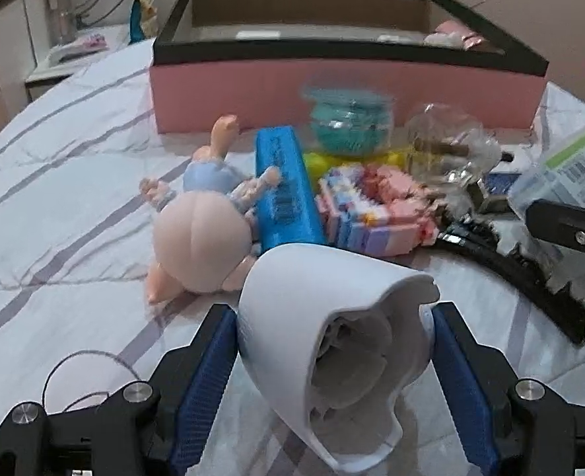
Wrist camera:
Prompt: More than 9.3 cm between the camera and the doll located at (201, 240)?
[A] Yes [B] No
Response: A

Prompt: Determine the distance from the blue bar-shaped case located at (288, 194) to the pink block model located at (378, 214). Round it.
Response: 4 cm

Prompt: checking depth order, point (477, 83) or the blue bar-shaped case located at (288, 194) nearer the camera?
[A] point (477, 83) [B] the blue bar-shaped case located at (288, 194)
Response: B

Prompt: how far between the teal lidded tub located at (349, 116) and the doll located at (201, 240)
[A] 16 cm [B] 10 cm
Response: B

Prompt: Depth reading at the pink block model located at (378, 214)?
[A] 17 cm [B] 31 cm [C] 57 cm
Response: A

Prompt: Find out if the black hair clip located at (524, 273) is farther than 30 cm from the camera
[A] Yes [B] No
Response: B

Prompt: Need depth of the striped bedspread located at (41, 234) from the camera.
[A] 10 cm [B] 17 cm [C] 30 cm
Response: B

Prompt: What depth would a depth sensor at the camera report for the teal lidded tub located at (349, 116)?
[A] 72 cm [B] 142 cm [C] 37 cm [D] 19 cm
Response: D

